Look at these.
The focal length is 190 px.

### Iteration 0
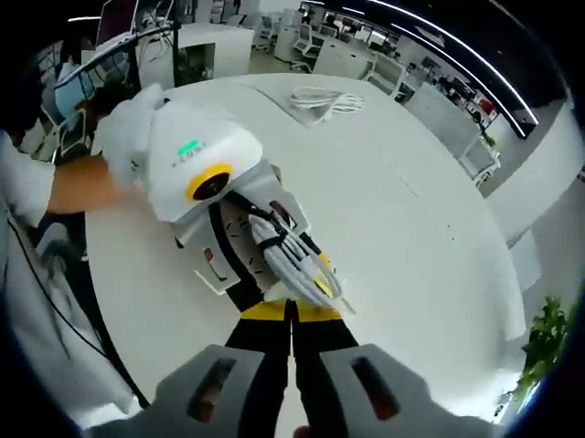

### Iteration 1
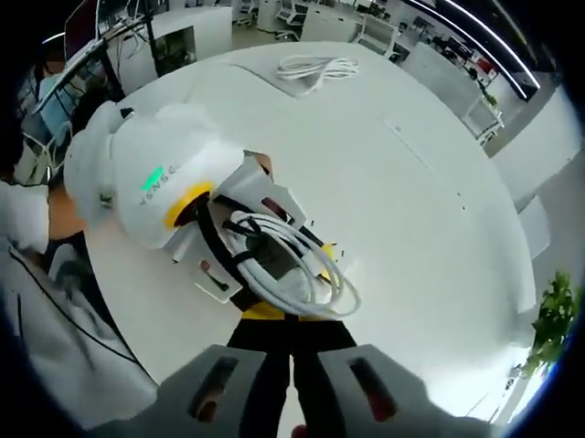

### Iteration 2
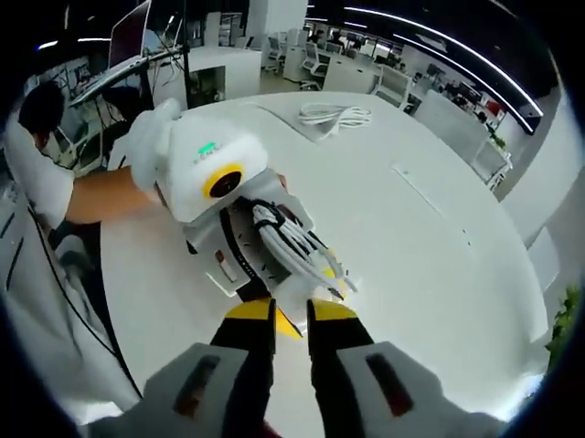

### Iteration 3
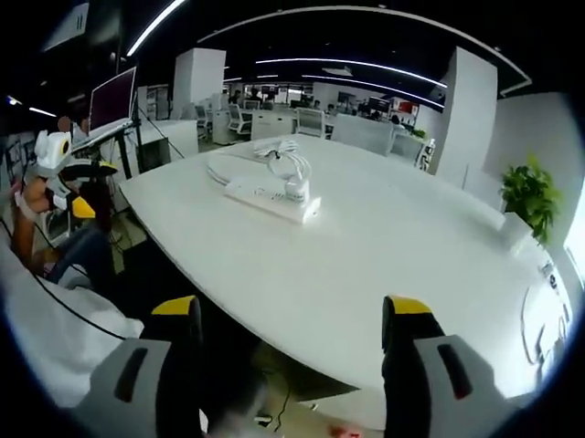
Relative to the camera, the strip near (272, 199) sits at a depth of 15.2 inches.
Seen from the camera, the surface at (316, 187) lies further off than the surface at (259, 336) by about 13.0 inches.
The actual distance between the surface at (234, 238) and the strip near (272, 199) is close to 4.7 inches.
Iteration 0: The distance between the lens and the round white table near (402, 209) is 12.5 inches.
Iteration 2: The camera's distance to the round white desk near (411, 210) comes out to 12.4 inches.
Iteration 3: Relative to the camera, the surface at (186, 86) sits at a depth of 131.9 inches.
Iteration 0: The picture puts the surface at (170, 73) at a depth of 42.6 inches.
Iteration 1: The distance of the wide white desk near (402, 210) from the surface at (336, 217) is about 4.6 inches.
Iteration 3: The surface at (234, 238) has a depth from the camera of 12.2 inches.
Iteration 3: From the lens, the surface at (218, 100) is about 138.7 inches away.
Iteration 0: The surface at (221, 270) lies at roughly 5.4 inches from the camera.
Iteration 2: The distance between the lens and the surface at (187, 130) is 3.5 inches.
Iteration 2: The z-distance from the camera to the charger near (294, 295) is 5.3 inches.
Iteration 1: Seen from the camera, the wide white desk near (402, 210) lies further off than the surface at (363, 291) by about 2.1 inches.
